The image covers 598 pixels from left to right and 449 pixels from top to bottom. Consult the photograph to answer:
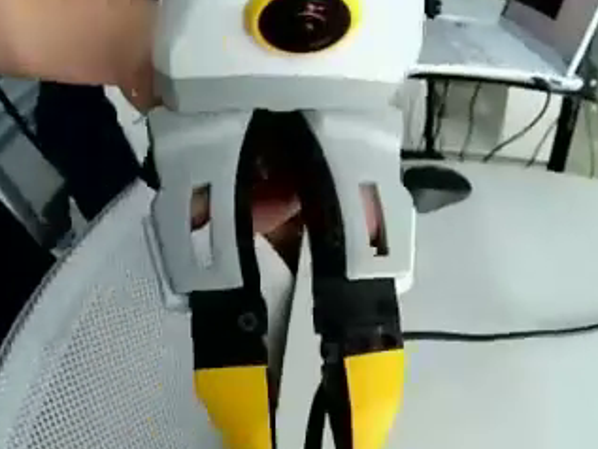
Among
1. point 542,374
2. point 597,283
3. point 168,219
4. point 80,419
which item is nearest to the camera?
point 168,219

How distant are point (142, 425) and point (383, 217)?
0.205 m

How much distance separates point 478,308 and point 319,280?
0.885ft

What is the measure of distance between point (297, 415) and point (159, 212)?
22.3 centimetres

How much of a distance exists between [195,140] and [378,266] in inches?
2.72

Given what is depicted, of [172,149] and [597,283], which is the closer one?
[172,149]

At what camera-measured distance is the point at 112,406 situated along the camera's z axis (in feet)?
0.690

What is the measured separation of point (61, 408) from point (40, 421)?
16mm

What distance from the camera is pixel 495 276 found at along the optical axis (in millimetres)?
366

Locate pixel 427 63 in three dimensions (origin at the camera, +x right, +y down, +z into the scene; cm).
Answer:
(15.4, -20.8, 45.5)

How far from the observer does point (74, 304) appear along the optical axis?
21.7 centimetres

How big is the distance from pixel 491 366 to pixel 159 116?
30.5cm

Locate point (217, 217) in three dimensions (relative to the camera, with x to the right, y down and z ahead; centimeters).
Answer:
(-2.4, -0.2, 11.7)

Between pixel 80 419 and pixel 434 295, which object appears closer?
pixel 80 419

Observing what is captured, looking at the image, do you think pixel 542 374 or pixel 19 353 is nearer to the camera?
pixel 19 353

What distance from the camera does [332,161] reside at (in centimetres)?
12.9

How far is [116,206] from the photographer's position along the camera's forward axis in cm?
26.0

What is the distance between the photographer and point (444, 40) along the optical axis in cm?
53.6

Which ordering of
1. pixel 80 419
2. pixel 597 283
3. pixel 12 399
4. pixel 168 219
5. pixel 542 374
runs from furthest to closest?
pixel 597 283 → pixel 542 374 → pixel 80 419 → pixel 12 399 → pixel 168 219

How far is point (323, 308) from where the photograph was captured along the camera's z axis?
0.122 meters

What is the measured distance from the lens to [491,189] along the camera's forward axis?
0.477m

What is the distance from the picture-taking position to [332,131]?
0.130 m

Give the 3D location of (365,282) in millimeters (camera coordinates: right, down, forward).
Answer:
(21, 18, 122)
